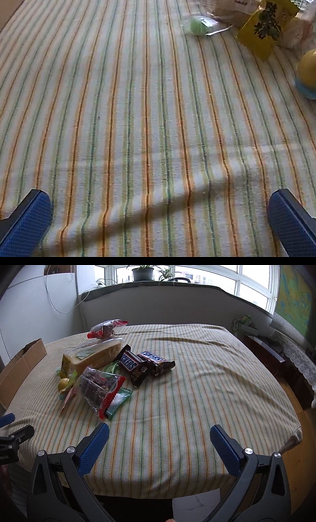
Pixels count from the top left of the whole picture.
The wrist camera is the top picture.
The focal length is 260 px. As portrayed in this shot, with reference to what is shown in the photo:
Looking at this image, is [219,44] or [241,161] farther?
[219,44]

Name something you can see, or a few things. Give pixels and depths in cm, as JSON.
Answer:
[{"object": "yellow sachet", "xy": [268, 23], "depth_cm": 15.8}, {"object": "striped tablecloth", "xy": [122, 97], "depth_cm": 15.2}, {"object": "green candy", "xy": [199, 26], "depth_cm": 18.1}]

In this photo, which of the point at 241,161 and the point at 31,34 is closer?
the point at 241,161

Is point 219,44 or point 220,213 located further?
point 219,44

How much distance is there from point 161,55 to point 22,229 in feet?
0.446

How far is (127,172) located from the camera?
4.99 inches

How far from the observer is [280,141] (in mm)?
133

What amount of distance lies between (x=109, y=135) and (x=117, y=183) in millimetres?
28

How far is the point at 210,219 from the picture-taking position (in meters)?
0.113

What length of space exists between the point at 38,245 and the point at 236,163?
0.346 ft

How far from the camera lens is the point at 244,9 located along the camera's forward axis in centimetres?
17.5

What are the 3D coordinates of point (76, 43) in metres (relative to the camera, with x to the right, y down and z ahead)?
(-0.062, -0.064, 0.182)

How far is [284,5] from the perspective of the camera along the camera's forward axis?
0.149 meters

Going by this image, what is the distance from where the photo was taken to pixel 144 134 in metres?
0.138

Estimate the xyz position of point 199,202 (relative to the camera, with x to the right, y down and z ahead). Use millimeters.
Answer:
(19, 35, 117)

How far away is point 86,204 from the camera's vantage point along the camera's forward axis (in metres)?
0.118

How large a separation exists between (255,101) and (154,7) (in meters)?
0.124

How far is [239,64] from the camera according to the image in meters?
0.166
